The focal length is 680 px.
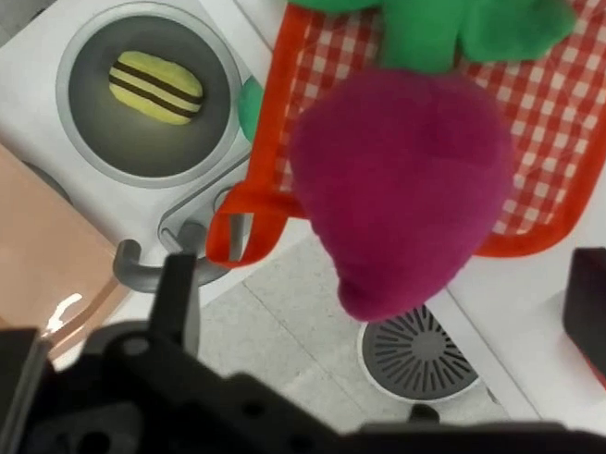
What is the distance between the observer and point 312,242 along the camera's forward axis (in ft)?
3.65

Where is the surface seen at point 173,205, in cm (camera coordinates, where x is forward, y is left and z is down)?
(61.6, 11.9, -2.0)

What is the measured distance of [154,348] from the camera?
11.4 centimetres

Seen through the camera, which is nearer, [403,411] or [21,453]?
[21,453]

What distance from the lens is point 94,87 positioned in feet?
1.93

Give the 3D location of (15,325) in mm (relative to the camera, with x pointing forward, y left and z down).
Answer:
(630, 272, 93)

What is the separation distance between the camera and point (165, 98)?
59.4cm

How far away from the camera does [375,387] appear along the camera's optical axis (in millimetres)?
1225

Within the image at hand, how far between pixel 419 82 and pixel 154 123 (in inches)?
18.17

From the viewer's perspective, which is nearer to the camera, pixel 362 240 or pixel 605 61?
pixel 362 240

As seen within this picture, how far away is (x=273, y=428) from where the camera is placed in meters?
0.09

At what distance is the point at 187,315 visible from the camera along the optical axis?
12.8 centimetres

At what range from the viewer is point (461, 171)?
0.554 feet

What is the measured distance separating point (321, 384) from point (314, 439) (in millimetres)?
1162

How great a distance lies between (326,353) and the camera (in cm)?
119.7

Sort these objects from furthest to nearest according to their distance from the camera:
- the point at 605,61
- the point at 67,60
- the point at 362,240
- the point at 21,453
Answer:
1. the point at 67,60
2. the point at 605,61
3. the point at 362,240
4. the point at 21,453

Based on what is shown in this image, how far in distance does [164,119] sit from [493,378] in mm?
429

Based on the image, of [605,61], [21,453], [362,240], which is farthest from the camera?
[605,61]

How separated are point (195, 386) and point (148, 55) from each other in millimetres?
532

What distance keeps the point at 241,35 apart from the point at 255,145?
0.109ft

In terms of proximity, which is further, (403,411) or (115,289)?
(403,411)

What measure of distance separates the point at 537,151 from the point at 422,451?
0.14m

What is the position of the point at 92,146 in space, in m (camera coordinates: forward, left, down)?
(0.593, 0.188, -0.072)
